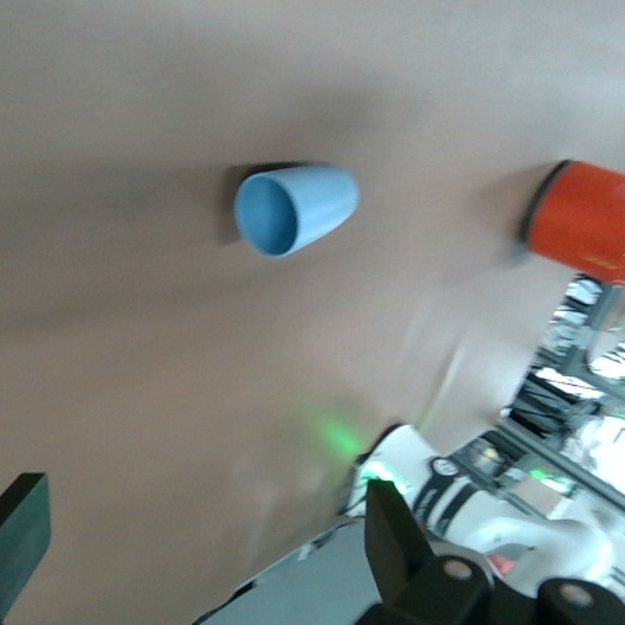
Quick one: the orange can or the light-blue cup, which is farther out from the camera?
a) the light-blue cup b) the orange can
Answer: b
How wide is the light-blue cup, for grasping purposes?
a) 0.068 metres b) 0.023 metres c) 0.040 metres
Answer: a
